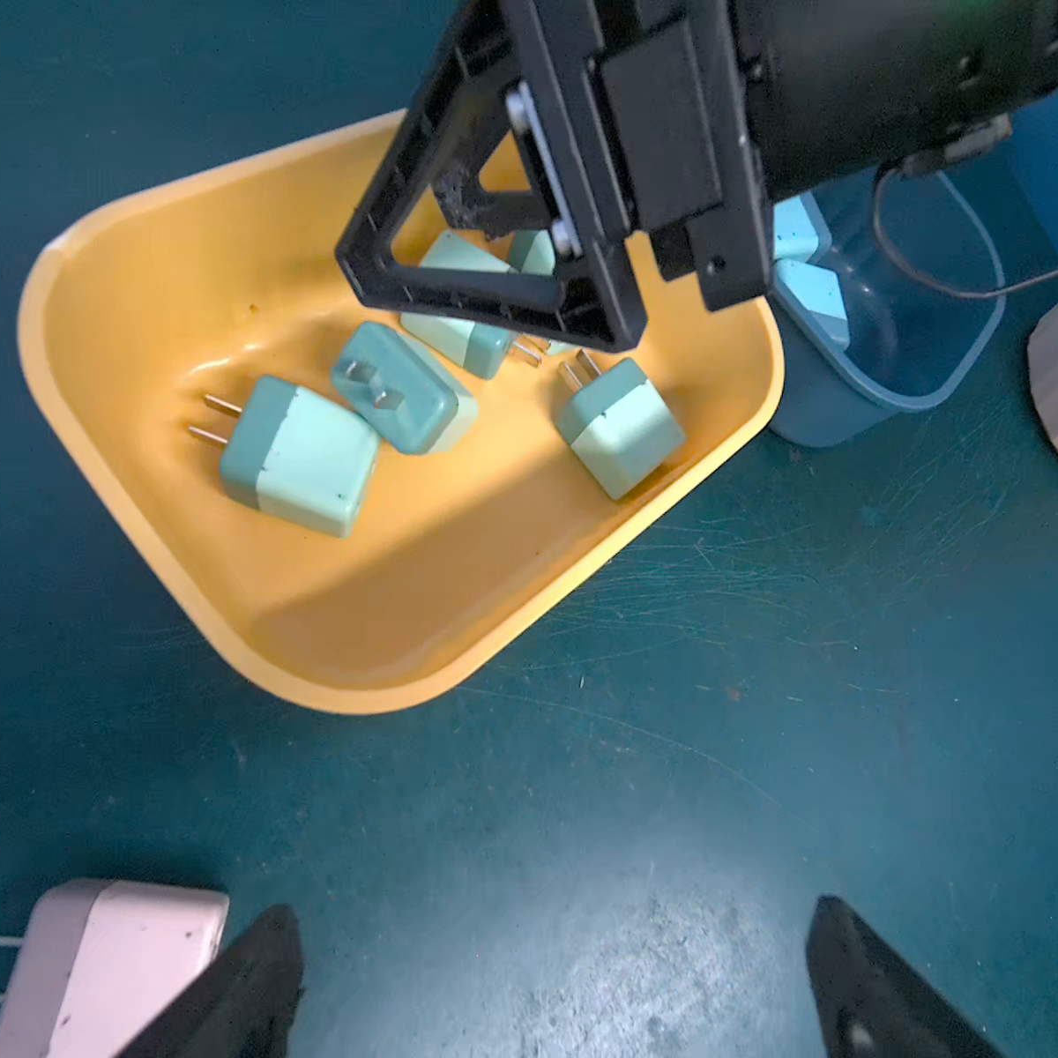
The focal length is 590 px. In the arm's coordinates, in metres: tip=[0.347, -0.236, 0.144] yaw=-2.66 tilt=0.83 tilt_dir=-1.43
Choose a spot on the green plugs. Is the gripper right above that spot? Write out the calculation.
Green plugs: at (301, 458)
Where the gripper would land: (432, 819)
Offset right in the image ≈ -0.054 m
Offset up in the image ≈ 0.110 m
Image right, in the arm's axes = (cos(yaw), sin(yaw)) = (cos(-2.66), sin(-2.66)) = (-0.886, -0.463)
Image up, in the arm's axes = (-sin(yaw), cos(yaw)) = (0.463, -0.886)
Move = offset right × image right + offset up × image up = -0.054 × (-0.886, -0.463) + 0.110 × (0.463, -0.886) = (0.099, -0.072) m
Target = tip + move = (0.347, -0.236) + (0.099, -0.072) = (0.446, -0.308) m
Length of the move = √(0.099² + (-0.072)²) = 0.122 m
Lined up (within 0.02 m)? 0.122 ≥ 0.02, so no
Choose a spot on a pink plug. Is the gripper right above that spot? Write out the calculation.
Pink plug: at (114, 952)
Where the gripper would land: (432, 819)
Offset right in the image ≈ -0.086 m
Offset up in the image ≈ -0.026 m
Image right, in the arm's axes = (cos(yaw), sin(yaw)) = (cos(-2.66), sin(-2.66)) = (-0.886, -0.463)
Image up, in the arm's axes = (-sin(yaw), cos(yaw)) = (0.463, -0.886)
Move = offset right × image right + offset up × image up = -0.086 × (-0.886, -0.463) + (-0.026) × (0.463, -0.886) = (0.064, 0.063) m
Target = tip + move = (0.347, -0.236) + (0.064, 0.063) = (0.411, -0.173) m
Length of the move = √(0.064² + 0.063²) = 0.090 m
Lined up (within 0.02 m)? 0.090 ≥ 0.02, so no
